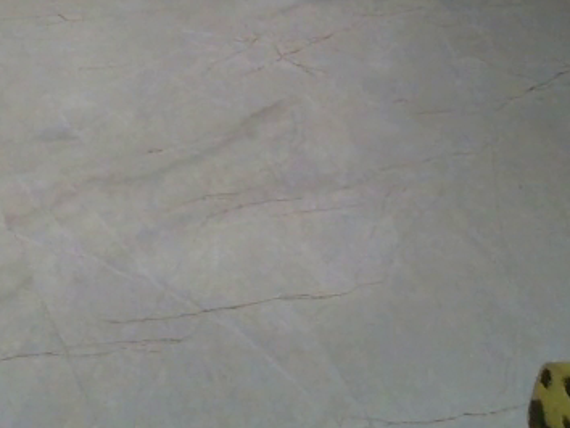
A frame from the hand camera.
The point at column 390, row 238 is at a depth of 183 millimetres.
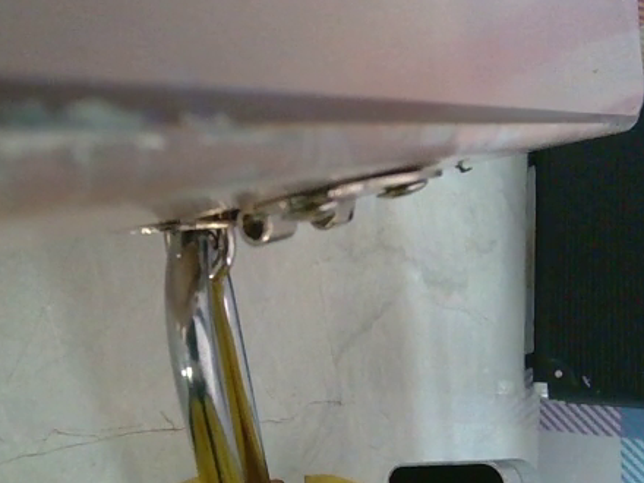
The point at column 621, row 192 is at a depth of 573 millimetres.
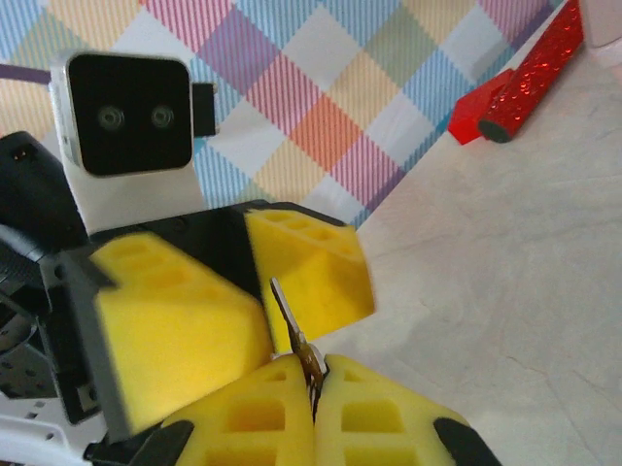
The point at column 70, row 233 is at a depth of 189 millimetres.
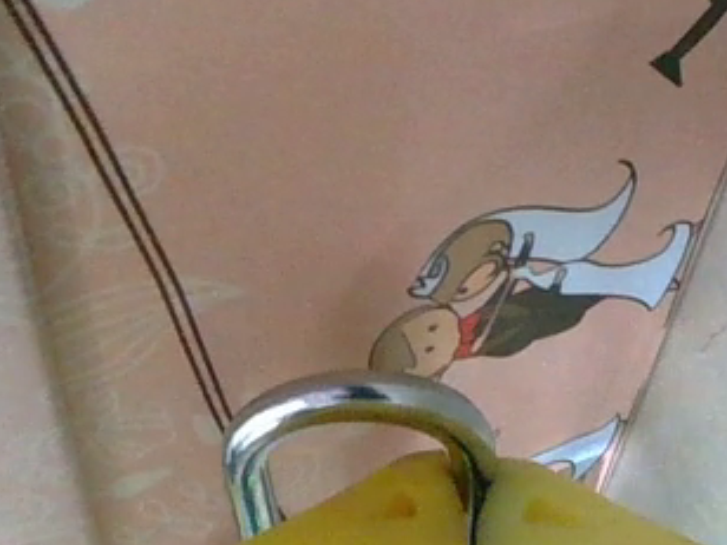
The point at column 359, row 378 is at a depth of 85 millimetres.
